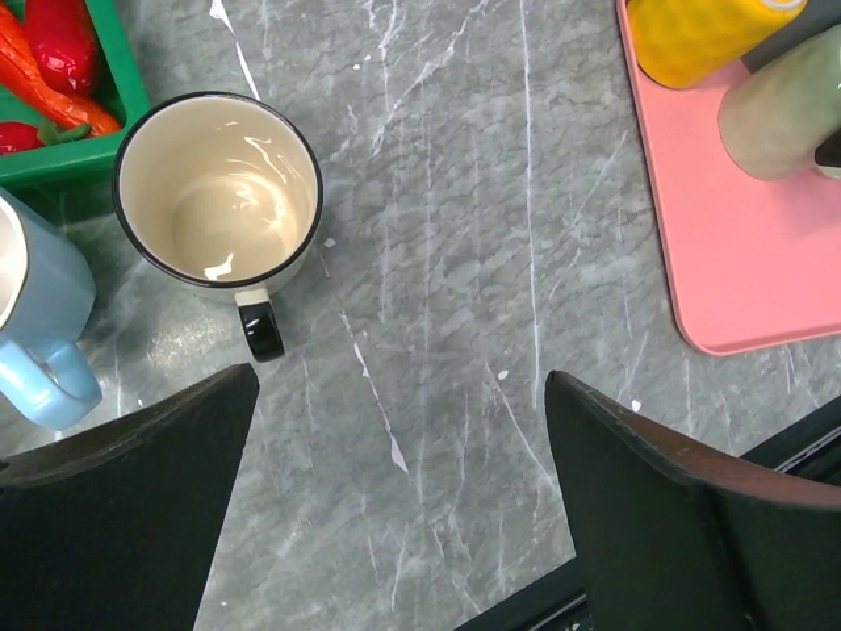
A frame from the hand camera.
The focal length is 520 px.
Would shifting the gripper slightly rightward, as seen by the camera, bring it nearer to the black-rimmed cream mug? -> No
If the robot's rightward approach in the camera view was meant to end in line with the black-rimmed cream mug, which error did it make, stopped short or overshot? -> Overshot
